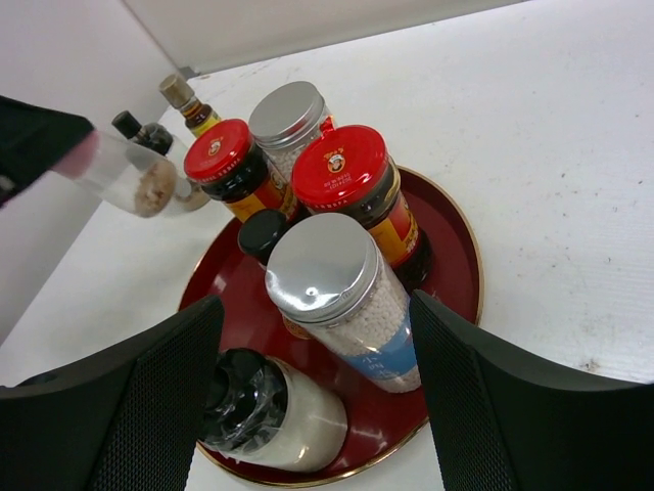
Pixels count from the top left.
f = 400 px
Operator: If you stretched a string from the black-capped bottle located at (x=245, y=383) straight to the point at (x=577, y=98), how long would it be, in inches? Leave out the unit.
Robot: 14.9
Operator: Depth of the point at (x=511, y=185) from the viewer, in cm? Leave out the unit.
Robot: 35.1
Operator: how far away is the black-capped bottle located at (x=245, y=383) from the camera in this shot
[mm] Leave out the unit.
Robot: 219
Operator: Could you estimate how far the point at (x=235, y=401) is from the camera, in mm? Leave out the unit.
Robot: 214
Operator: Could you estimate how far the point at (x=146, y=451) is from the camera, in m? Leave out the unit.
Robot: 0.085
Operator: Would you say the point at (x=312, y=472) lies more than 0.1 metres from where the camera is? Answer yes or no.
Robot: yes
